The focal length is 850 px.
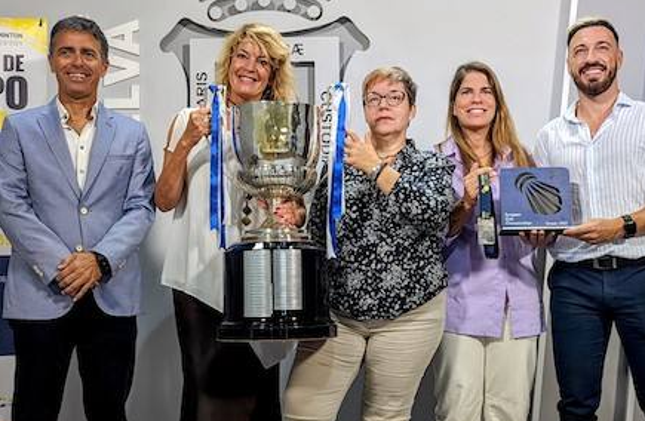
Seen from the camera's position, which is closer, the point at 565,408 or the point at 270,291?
the point at 270,291

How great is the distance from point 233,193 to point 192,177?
174 mm

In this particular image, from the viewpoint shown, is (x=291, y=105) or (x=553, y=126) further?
(x=553, y=126)

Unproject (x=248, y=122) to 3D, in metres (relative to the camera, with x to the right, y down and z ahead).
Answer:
(-0.18, -0.21, 2.07)

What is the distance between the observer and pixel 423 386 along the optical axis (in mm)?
3277

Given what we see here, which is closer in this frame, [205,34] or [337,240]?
[337,240]

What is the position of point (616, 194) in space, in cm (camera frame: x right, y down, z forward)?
(84, -4, 241)

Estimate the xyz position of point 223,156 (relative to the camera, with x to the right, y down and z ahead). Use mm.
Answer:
(-246, -133, 2121)

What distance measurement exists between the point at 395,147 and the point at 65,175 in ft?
2.95

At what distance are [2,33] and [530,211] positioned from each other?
1686 millimetres

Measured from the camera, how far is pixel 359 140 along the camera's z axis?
7.31 ft

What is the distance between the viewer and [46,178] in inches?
92.0

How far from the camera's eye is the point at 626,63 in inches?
129

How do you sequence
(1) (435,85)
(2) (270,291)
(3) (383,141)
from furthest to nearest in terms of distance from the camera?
(1) (435,85) → (3) (383,141) → (2) (270,291)

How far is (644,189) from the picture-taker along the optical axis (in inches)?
94.8

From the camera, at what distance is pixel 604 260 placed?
7.77 ft

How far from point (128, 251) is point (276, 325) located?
0.57 m

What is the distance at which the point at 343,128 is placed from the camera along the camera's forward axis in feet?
6.85

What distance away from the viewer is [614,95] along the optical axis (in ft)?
8.20

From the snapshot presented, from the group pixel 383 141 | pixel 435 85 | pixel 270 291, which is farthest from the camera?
pixel 435 85

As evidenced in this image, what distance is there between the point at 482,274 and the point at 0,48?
5.35 ft

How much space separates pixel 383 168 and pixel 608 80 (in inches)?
30.0

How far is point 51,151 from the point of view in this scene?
2.35 m
